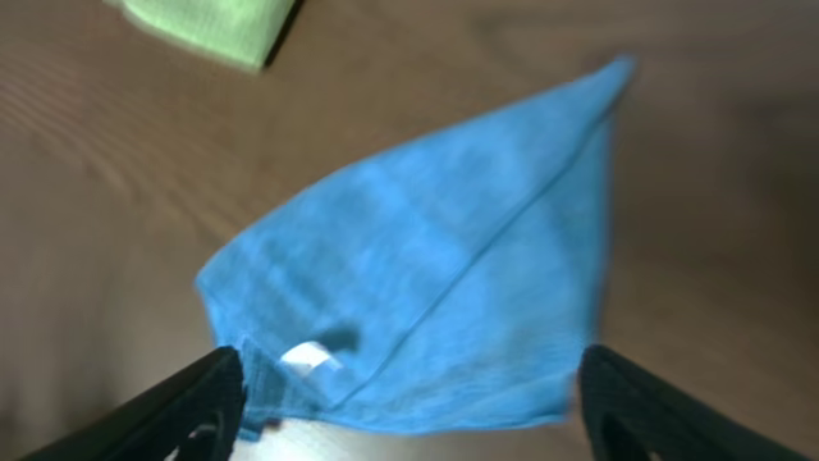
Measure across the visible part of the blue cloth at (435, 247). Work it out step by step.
Physical size ≈ 20.1 cm
Edge pixels: (396, 147), (506, 427)
Apparent size = sqrt((506 - 396)^2 + (427 - 147)^2) = 301 px
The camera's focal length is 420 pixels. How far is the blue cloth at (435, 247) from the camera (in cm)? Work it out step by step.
Depth = focal length * physical size / apparent size = 420 * 20.1 / 301 = 28.0 cm
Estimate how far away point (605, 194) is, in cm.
26.9
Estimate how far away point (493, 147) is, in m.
0.29
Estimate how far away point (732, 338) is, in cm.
23.9
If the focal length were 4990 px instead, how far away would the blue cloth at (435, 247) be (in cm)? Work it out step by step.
Depth = focal length * physical size / apparent size = 4990 * 20.1 / 301 = 333.2 cm
